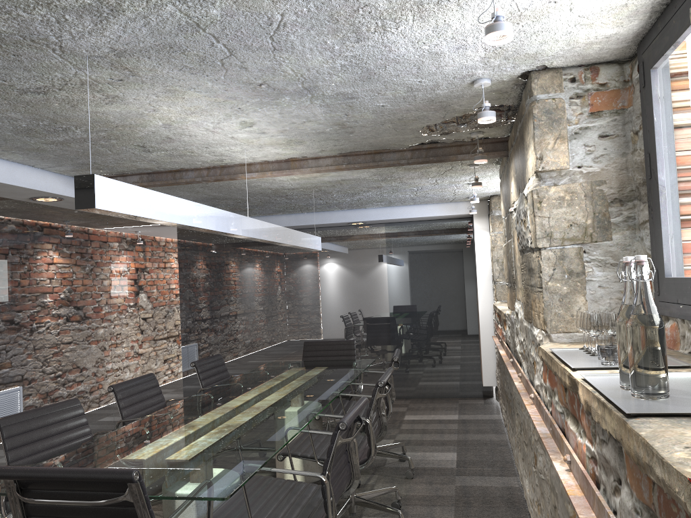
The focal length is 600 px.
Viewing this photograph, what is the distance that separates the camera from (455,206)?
20.9 ft

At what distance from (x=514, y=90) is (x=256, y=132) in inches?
51.4

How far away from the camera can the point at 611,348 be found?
1663 millimetres

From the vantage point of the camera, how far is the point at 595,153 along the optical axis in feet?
7.57

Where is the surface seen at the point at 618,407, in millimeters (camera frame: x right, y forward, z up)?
(546, 1196, -297)

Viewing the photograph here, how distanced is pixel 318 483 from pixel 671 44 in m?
3.33

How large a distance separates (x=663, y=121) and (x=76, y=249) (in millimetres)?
4953

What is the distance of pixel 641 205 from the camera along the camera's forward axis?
7.35ft

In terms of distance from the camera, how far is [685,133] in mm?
1826

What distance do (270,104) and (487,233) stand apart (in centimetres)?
411

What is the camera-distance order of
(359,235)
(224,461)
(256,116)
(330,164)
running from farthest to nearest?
(359,235), (330,164), (256,116), (224,461)

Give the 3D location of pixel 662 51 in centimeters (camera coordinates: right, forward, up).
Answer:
(101, 190, 66)

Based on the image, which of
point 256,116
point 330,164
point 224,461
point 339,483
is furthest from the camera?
point 330,164

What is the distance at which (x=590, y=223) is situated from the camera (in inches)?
90.9

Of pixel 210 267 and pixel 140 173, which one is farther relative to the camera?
pixel 210 267

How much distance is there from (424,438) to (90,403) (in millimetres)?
3076

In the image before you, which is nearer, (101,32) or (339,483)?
(101,32)

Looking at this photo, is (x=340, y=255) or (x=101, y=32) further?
(x=340, y=255)

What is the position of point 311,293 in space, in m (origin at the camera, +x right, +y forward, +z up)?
(-0.40, 7.07, -0.40)

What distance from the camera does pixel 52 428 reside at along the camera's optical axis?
9.12 ft

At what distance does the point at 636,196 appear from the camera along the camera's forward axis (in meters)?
2.28

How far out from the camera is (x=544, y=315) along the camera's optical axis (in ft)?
7.69

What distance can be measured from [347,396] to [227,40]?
11.0ft
